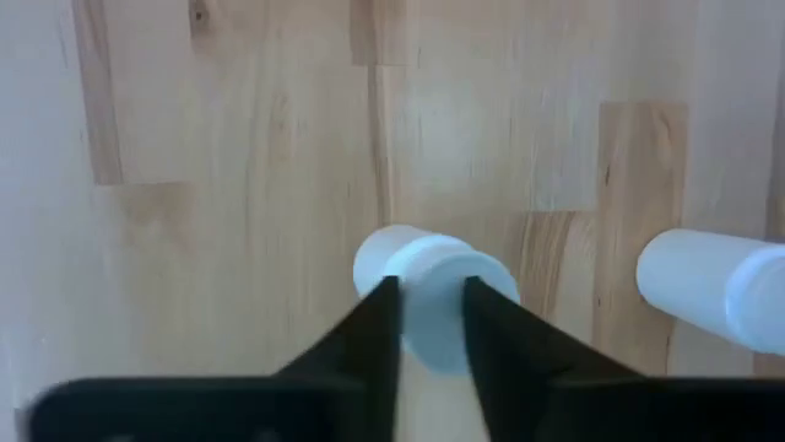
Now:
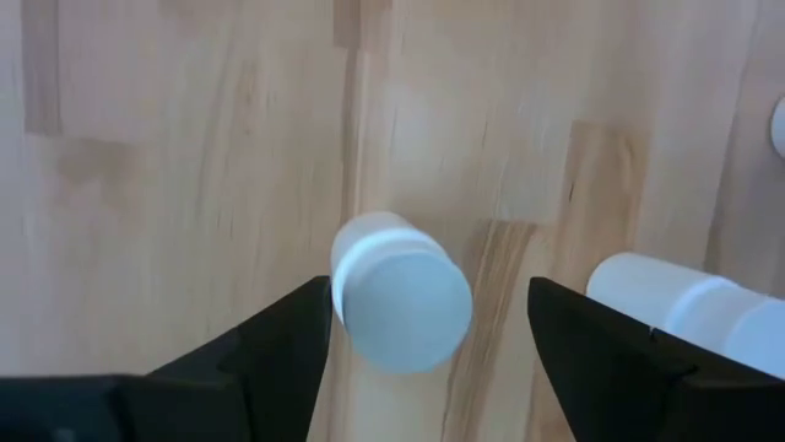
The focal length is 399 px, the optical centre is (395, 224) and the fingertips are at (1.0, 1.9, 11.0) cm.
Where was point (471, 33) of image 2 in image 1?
[486, 32]
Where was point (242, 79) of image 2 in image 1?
[273, 107]
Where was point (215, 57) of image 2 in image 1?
[247, 92]
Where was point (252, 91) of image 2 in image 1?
[283, 118]
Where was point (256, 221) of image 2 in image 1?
[300, 239]
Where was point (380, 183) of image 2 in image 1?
[413, 189]
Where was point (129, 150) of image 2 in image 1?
[182, 188]
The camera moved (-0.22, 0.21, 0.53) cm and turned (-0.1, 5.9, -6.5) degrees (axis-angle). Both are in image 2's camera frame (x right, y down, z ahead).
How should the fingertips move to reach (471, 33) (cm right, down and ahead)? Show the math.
In image 1: (486, 32)
Lens distortion: small
Without the rotation = (486, 32) rotated by (0.1, -5.9, 6.5) degrees = (464, 44)
Shift in y = 44 - 33 = 11 px
Pixels from centre = 44 - 224 = -180 px
Depth = (focal length * move down - pixels from centre * move ahead) / shift = (399 * 0.21 - (-180) * 0.53) / 11 = (83.79 - (-95.4)) / 11 = 179.19 / 11 = 16.3 cm
Right of the camera = (x - centre x) * depth / focal length = (471 - 395) * 16.3 / 399 = 3.1 cm
Down from the camera = (y - centre y) * depth / focal length = (33 - 224) * 16.3 / 399 = -7.8 cm
Offset = (right, down, depth) - fingertips = (3.1, -7.8, 16.3) - (1.0, 1.9, 11.0) = (2.1, -9.7, 5.3) cm
Between the fingers? no
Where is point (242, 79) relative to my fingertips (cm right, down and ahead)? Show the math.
In image 1: (273, 107)
Lens distortion: small
Without the rotation = (273, 107) rotated by (0.1, -5.9, 6.5) degrees = (241, 86)
Shift in y = 86 - 79 = 7 px, too small to triangulate
Depth by eye ~ 15.6 cm
Right of the camera ~ -6.1 cm
Down from the camera ~ -5.8 cm
Offset = (right, down, depth) - fingertips = (-6.1, -5.8, 15.6) - (1.0, 1.9, 11.0) = (-7.1, -7.7, 4.6) cm
Between the fingers? no
